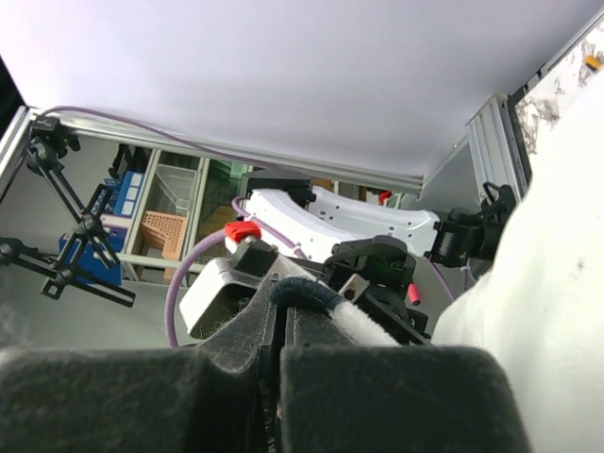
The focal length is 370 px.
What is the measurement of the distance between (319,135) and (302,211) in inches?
15.89

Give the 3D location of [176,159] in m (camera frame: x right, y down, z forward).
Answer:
(-0.826, -0.453, 2.380)

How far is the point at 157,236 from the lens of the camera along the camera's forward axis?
2.11 metres

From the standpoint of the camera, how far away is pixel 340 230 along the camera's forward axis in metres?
0.41

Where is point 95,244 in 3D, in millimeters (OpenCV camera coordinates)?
(-446, 33, 782)

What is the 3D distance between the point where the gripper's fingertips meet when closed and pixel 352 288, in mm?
57

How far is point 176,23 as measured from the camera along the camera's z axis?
0.60 meters

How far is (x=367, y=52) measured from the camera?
2.055 ft

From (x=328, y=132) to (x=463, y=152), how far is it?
291 millimetres

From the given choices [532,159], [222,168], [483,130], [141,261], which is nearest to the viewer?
[532,159]

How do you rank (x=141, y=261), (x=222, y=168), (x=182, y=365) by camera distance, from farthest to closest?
(x=222, y=168)
(x=141, y=261)
(x=182, y=365)

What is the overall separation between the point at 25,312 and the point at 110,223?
2.798ft

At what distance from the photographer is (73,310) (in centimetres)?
227.3

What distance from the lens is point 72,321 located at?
88.44 inches

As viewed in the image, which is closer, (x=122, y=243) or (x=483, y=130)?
(x=483, y=130)

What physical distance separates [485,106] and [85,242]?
864 millimetres

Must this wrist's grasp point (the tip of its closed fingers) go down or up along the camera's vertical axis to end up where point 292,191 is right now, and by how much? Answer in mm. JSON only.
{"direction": "up", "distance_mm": 74}

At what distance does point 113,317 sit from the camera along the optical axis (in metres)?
2.29

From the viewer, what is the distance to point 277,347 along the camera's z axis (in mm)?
77

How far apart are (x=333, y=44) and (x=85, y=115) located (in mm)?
553

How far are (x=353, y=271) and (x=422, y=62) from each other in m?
0.49

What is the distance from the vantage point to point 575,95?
523 mm

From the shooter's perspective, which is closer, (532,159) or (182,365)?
(182,365)

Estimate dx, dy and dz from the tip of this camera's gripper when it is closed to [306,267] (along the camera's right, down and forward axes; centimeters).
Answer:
(0.7, 1.1, 14.3)

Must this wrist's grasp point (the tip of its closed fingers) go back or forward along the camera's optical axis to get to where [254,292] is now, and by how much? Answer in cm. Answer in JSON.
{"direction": "forward", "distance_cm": 4.7}

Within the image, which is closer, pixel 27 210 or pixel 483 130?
pixel 483 130

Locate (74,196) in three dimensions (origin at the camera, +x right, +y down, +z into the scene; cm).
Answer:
(-48.2, -6.8, 76.4)
